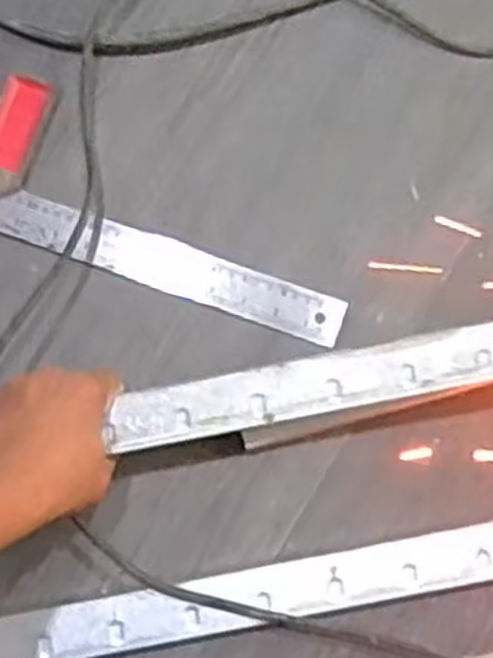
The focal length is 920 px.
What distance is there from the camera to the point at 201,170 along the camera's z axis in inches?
28.79

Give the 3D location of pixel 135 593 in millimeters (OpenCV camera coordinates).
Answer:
(-79, 187, 660)

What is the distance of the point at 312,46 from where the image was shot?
2.440ft

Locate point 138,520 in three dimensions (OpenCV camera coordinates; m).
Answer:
(-0.080, 0.141, 0.685)

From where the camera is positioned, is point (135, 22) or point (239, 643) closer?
point (239, 643)

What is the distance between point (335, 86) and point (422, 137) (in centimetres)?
8.0

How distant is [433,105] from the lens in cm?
73.3

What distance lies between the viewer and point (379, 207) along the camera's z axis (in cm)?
71.9

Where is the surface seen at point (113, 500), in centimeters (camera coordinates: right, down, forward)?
(-9.9, 12.7, 68.9)

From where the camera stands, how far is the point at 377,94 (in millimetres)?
732

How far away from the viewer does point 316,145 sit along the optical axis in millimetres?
731

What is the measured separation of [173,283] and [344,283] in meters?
0.133

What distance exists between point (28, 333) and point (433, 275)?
312 mm

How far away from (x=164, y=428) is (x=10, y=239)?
208 millimetres

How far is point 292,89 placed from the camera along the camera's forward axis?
739 mm

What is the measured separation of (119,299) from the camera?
0.715 meters

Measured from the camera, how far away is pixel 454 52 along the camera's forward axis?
0.740 meters

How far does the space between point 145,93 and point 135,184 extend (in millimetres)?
76

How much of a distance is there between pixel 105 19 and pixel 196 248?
19.8 centimetres

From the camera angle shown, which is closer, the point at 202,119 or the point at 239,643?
the point at 239,643
